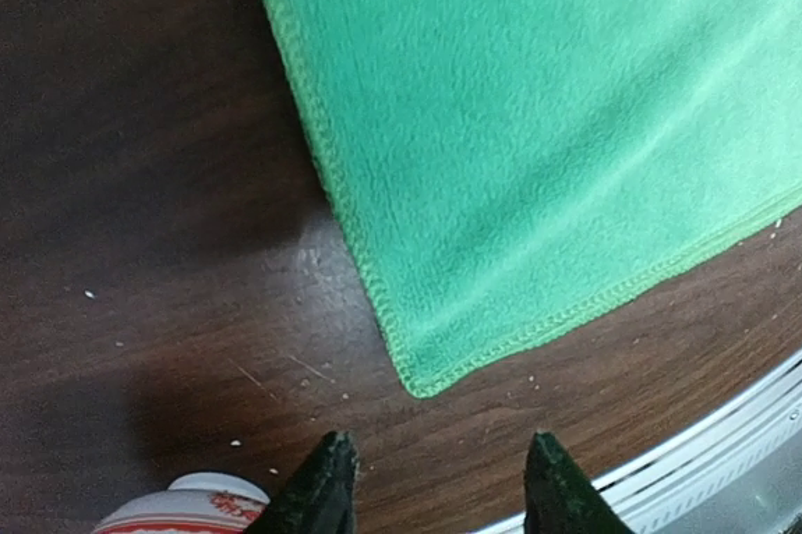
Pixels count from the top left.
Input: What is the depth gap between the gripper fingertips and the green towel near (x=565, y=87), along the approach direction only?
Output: 7.0 cm
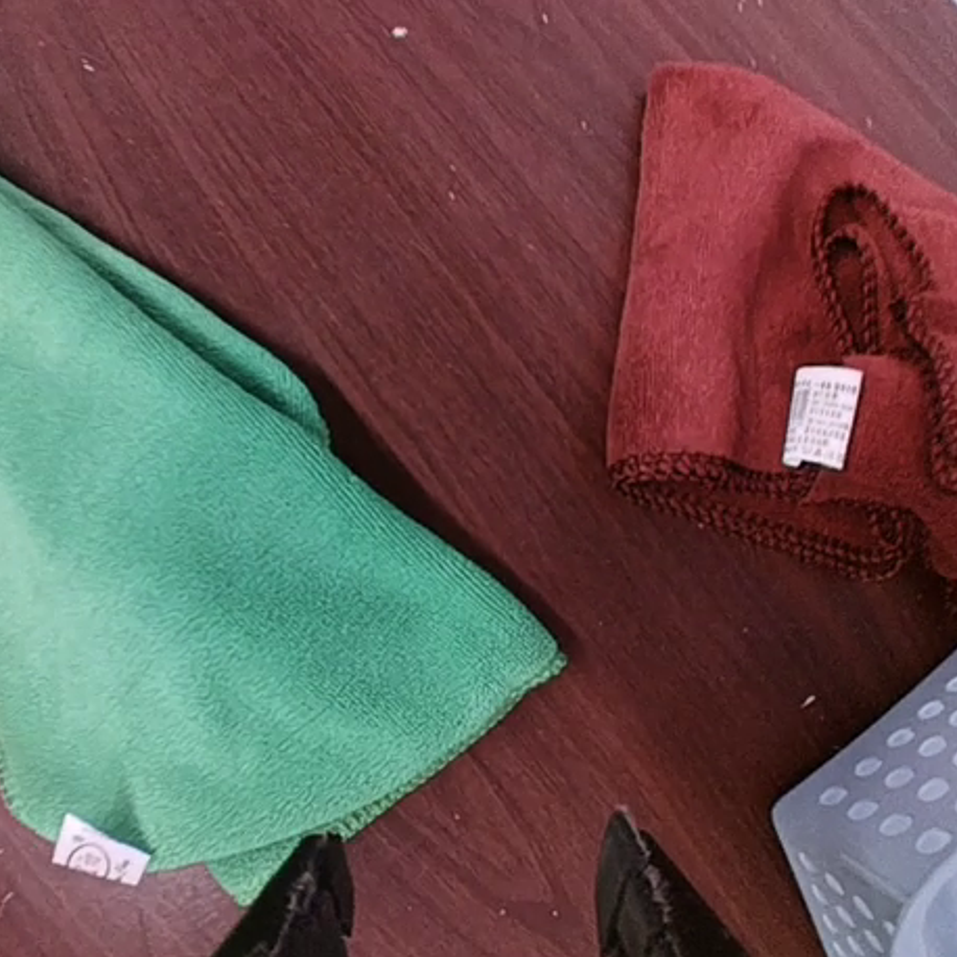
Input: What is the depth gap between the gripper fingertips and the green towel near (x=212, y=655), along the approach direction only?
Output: 7.3 cm
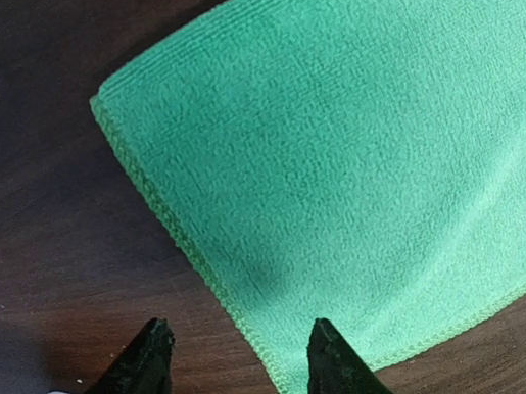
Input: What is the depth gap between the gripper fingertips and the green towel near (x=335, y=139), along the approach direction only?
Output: 2.9 cm
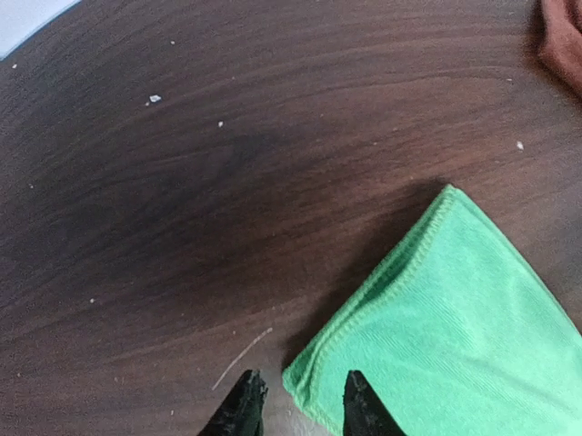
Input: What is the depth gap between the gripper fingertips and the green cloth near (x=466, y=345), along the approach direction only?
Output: 5.0 cm
